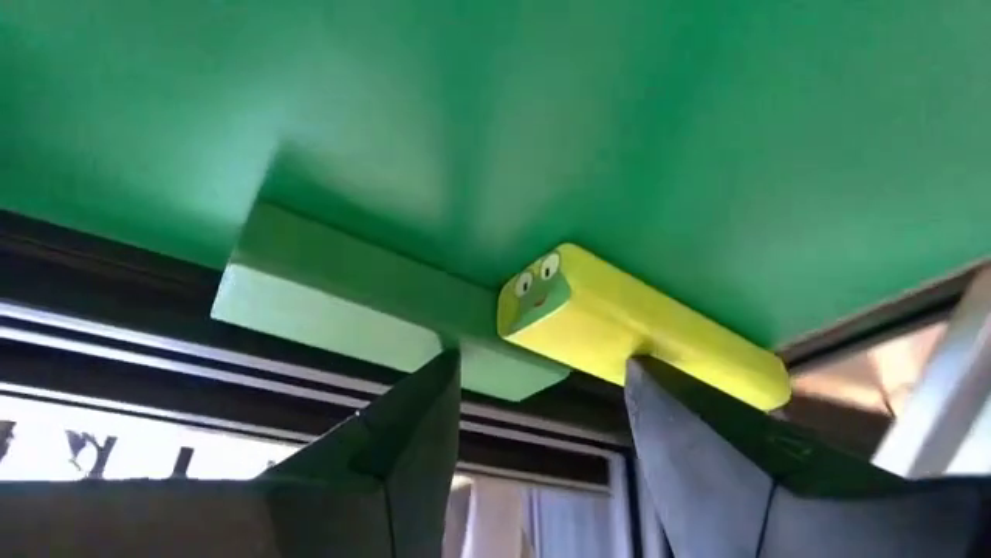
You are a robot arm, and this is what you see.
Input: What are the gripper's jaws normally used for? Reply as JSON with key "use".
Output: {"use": "grasping and holding objects"}
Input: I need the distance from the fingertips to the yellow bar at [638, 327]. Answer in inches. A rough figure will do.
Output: 1
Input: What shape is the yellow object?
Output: It is a long bar with rounded edges.
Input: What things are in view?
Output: Green block, yellow block with a cartoon face, green surface, gripper jaws, metal frame
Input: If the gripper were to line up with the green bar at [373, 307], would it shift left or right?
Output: left
